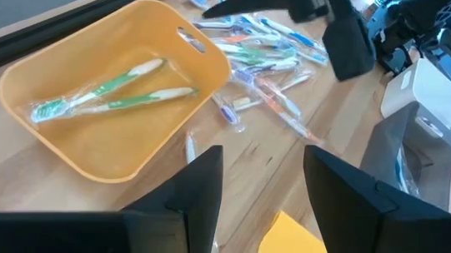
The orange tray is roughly 21 centimetres across.
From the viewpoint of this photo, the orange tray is 31 centimetres away.
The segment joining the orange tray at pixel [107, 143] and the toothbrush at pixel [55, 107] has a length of 7 centimetres.
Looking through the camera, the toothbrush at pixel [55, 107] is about 26 centimetres away.
